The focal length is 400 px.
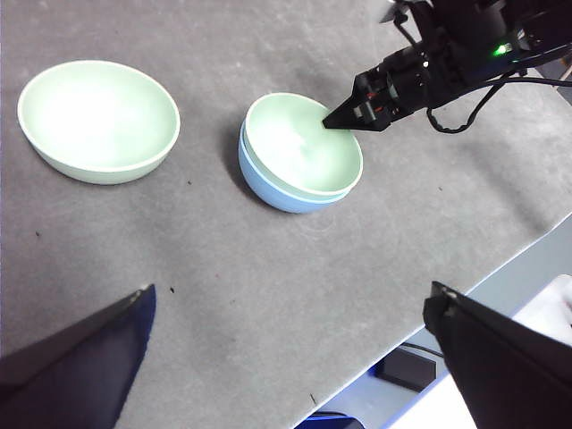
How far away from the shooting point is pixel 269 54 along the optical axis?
0.605 meters

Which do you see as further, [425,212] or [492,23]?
[425,212]

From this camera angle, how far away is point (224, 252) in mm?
408

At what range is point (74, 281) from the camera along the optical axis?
345mm

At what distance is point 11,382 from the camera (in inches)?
2.91

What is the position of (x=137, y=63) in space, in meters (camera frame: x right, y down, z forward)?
(-0.192, -0.188, 0.503)

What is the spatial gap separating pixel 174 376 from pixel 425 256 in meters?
0.319

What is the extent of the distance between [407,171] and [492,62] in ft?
0.763

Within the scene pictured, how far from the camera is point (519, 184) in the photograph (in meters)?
0.652

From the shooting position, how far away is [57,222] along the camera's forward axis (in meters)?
0.367

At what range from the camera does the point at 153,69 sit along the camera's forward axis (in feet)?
1.662

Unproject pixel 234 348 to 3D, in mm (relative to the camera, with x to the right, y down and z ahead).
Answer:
(-52, 119, 362)

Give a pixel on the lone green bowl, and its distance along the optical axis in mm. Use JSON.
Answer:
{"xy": [98, 121], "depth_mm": 424}

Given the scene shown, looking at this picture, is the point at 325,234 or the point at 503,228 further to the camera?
the point at 503,228

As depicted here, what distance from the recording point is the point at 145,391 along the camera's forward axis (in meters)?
0.321

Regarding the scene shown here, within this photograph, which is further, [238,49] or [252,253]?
[238,49]

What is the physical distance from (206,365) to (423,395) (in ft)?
0.732

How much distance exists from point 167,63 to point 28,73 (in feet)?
0.510
